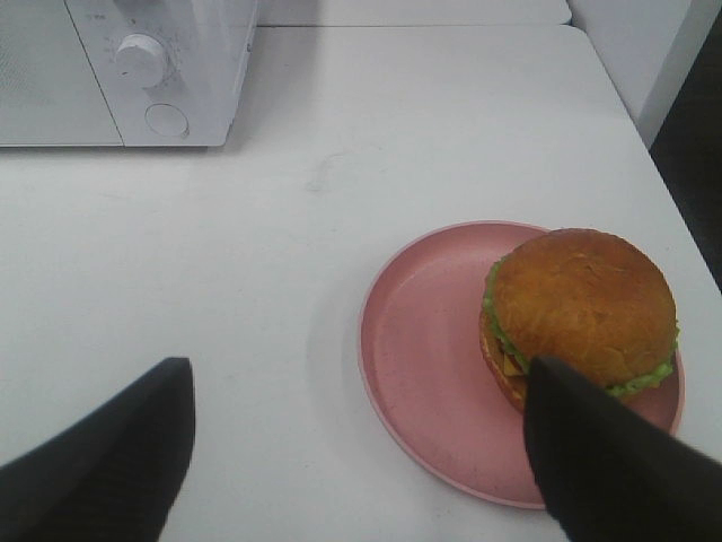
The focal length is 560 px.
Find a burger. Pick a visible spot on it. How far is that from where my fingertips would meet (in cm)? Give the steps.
Where the fingertips would meet: at (362, 396), depth ≈ 12.0 cm
Burger: at (582, 311), depth ≈ 29.7 cm
Ahead = object depth − fingertip depth = 29.7 − 12.0 = 17.7 cm
Right of the fingertips ≈ 11.6 cm
Down from the fingertips ≈ 0.1 cm
Straight-line distance = √(ahead² + right² + down²) = √(17.7² + 11.6² + 0.1²) = 21.2 cm
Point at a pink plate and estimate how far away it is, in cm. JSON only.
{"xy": [423, 360], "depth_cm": 38.0}
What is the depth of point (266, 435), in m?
0.358
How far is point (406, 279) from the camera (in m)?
0.416
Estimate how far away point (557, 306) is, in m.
0.302
